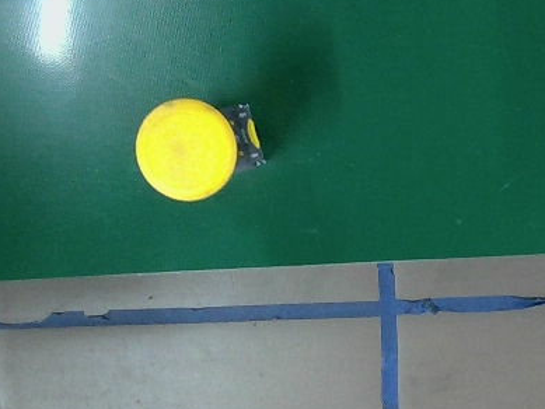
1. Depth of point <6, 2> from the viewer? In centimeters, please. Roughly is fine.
Somewhere near 32 centimeters.
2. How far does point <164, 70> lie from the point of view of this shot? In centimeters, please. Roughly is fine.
Its depth is about 32 centimeters.
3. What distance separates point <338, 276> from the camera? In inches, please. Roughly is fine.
16 inches, roughly.
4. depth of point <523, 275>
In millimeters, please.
385 millimeters.
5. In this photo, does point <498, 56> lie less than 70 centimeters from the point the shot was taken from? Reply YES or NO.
YES
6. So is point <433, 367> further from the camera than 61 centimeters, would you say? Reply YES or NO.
NO
